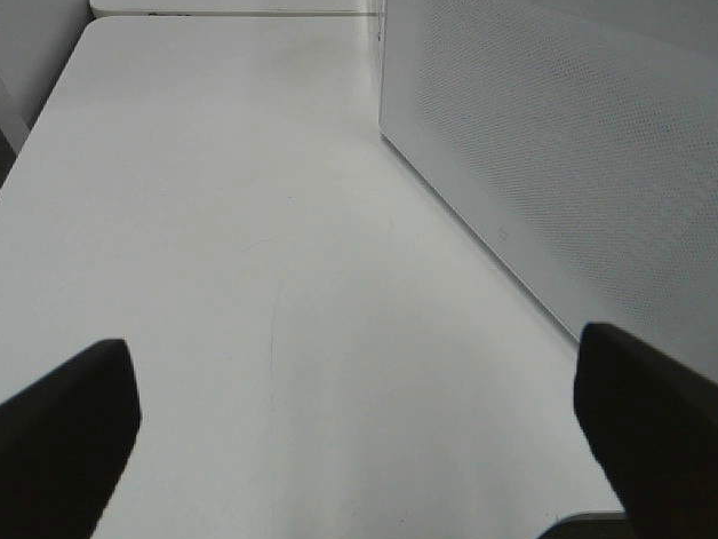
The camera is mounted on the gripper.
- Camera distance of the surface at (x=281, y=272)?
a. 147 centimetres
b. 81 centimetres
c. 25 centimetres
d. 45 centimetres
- d
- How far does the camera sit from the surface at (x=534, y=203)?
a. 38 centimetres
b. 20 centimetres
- a
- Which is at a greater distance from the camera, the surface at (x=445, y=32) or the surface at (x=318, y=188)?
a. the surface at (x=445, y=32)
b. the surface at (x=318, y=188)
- b
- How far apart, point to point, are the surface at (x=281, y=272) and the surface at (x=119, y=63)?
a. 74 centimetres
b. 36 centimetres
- b
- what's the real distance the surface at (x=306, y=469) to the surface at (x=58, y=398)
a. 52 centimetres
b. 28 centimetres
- b
